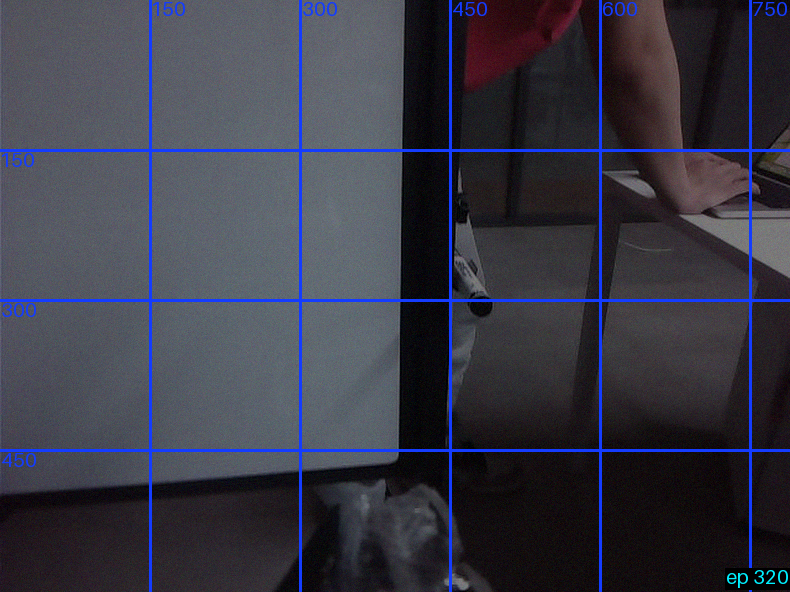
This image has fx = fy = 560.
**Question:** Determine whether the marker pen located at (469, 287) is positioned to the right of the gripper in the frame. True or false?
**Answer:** True.

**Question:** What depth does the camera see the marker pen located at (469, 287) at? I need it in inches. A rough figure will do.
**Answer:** ~15 inches.

